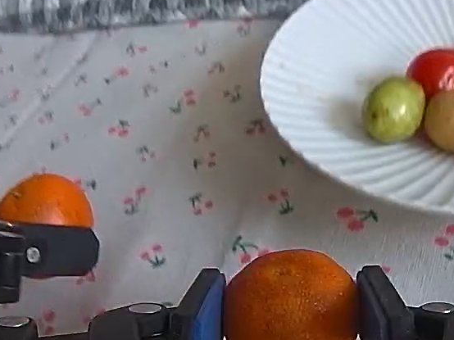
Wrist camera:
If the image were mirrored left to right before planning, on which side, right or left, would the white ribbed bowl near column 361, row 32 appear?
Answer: left
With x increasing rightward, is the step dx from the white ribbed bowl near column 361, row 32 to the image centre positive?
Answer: no
